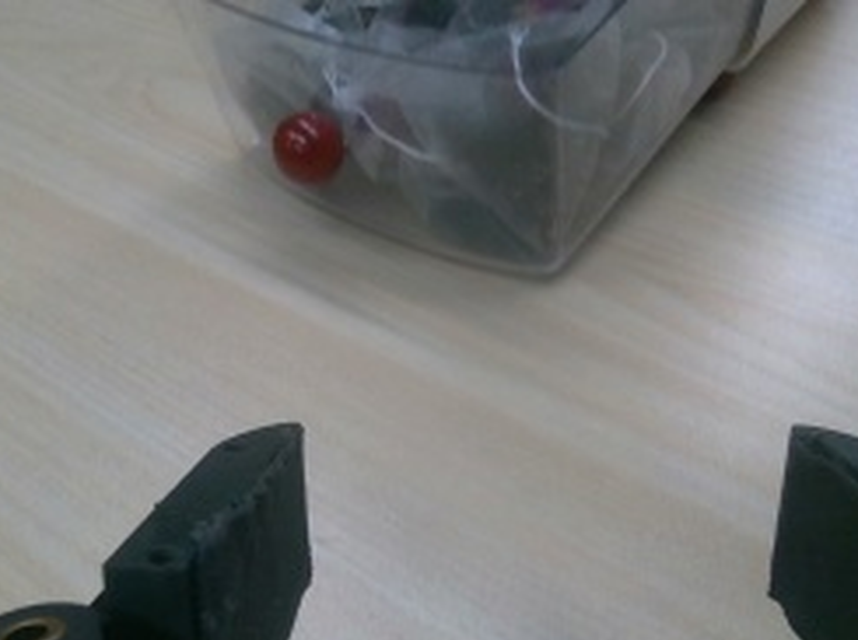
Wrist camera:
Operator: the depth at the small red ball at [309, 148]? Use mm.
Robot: 182 mm
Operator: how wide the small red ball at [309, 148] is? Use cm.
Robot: 1.7 cm
